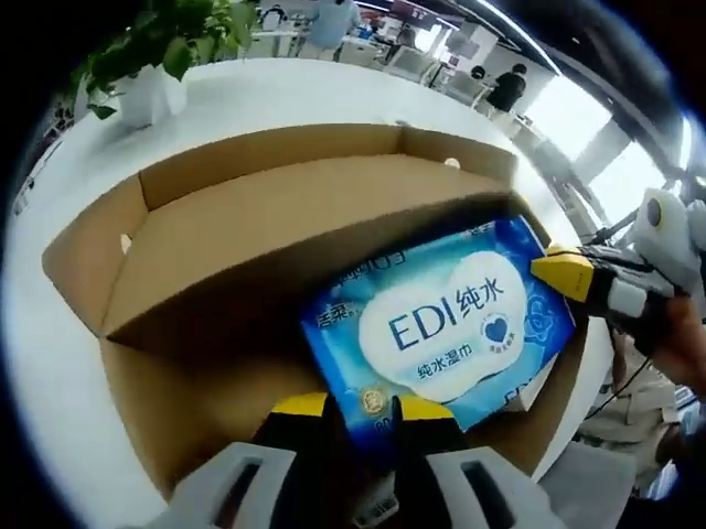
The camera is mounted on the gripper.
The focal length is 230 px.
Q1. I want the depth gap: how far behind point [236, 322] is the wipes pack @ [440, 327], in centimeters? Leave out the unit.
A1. 2.0

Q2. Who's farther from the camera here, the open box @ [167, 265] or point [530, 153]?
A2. point [530, 153]

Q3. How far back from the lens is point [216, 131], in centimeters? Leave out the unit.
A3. 21.1

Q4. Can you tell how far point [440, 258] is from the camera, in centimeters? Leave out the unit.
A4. 13.0

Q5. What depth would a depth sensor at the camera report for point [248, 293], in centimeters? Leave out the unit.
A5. 8.5

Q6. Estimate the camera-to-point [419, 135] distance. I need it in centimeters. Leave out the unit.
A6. 23.0

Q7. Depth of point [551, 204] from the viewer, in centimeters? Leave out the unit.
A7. 50.7

